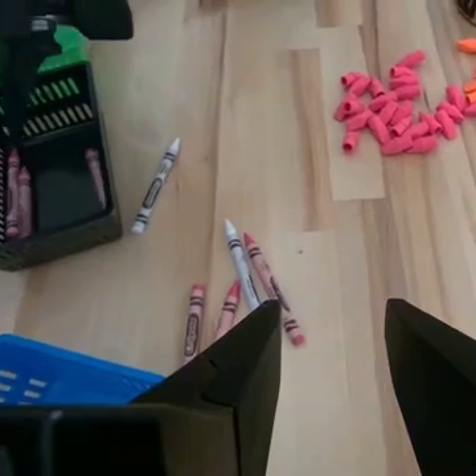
To tow the blue basket @ (x=28, y=372) further from the centre of the photo, which side of it should the rope be tied to, left or right?
Answer: left
From the camera's view, which way would the magenta crayon @ (x=198, y=290) have to be slid to move it away from the gripper, left or right?
Answer: left
